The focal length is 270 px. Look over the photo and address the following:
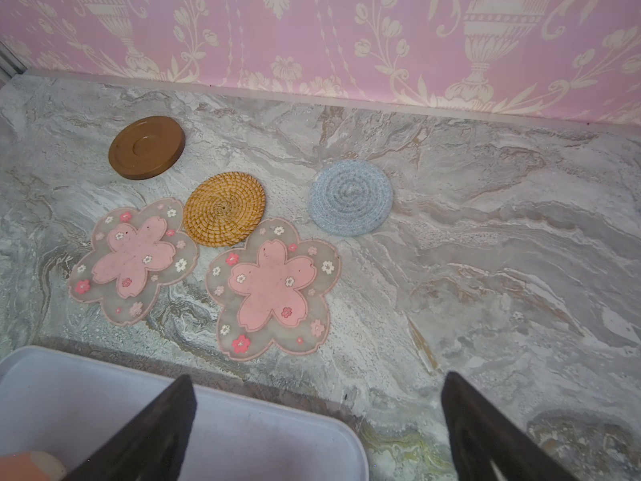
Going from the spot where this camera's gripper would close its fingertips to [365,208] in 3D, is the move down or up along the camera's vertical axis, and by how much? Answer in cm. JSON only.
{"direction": "up", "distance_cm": 8.6}

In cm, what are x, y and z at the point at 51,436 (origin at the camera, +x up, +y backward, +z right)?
(-17.3, -25.2, -25.6)

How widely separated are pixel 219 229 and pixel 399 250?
218 mm

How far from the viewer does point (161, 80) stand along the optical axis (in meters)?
0.50

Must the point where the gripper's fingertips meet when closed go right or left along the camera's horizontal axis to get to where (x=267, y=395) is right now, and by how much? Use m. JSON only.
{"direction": "left", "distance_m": 0.050}

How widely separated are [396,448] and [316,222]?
222 millimetres

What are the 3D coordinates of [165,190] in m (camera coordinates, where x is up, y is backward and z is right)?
(0.065, -0.370, -0.216)

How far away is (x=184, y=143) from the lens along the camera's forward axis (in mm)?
406

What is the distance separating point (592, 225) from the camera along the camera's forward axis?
31.2cm

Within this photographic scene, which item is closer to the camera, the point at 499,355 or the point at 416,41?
the point at 499,355

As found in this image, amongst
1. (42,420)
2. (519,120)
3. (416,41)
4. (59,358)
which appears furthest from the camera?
(519,120)

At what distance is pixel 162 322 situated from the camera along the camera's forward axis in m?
0.29

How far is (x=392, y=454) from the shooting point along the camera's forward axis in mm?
235

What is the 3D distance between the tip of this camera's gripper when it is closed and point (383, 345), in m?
0.19

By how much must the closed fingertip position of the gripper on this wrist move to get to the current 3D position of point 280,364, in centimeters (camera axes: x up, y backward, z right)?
(-6.6, -17.4, -3.9)

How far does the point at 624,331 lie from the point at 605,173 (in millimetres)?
184

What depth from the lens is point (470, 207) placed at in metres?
0.33

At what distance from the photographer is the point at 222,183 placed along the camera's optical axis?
363 millimetres

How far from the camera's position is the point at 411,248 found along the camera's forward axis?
1.027 feet

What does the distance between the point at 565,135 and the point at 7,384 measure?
709 mm

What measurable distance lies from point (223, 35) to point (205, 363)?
1.400 ft

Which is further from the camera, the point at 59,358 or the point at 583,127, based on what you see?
the point at 583,127

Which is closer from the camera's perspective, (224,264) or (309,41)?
(224,264)

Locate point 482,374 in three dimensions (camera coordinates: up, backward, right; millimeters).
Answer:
(-116, -256, 150)

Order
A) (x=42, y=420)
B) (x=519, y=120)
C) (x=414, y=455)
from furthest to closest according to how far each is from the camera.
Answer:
(x=519, y=120) > (x=42, y=420) > (x=414, y=455)

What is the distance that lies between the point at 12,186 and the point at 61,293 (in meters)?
0.21

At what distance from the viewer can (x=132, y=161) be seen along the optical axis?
15.09 inches
